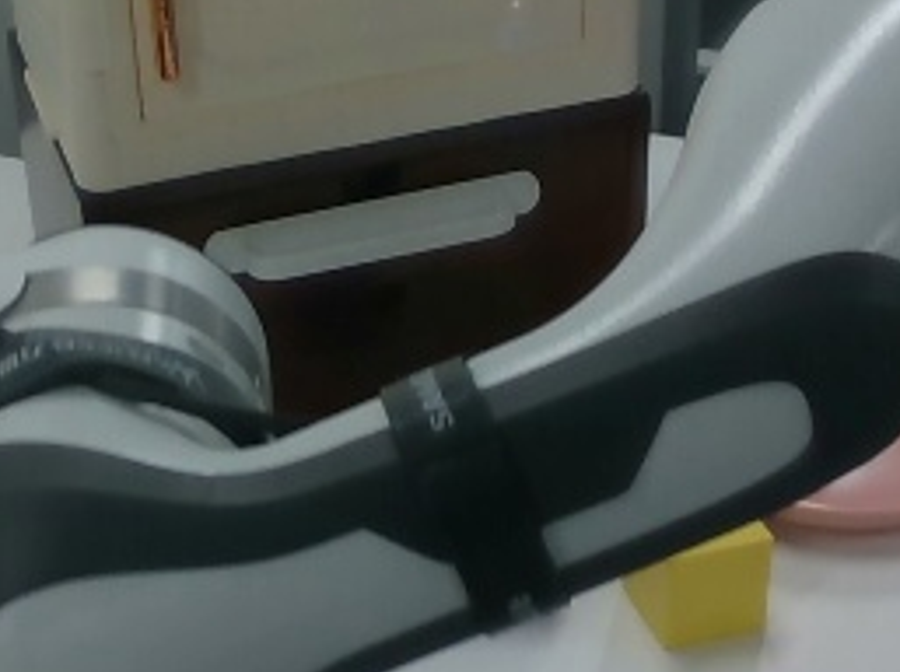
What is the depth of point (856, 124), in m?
0.489
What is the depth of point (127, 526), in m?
0.477
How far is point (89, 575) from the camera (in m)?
0.475
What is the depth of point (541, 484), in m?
0.478
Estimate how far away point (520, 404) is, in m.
0.472
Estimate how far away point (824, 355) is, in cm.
47.4
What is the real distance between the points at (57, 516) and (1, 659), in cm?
3.5
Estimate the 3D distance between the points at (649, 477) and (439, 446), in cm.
4.9
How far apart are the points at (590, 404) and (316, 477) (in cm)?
6.3
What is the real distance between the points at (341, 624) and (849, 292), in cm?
13.5
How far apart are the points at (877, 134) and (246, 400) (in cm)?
16.6
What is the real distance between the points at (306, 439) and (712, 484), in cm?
9.3
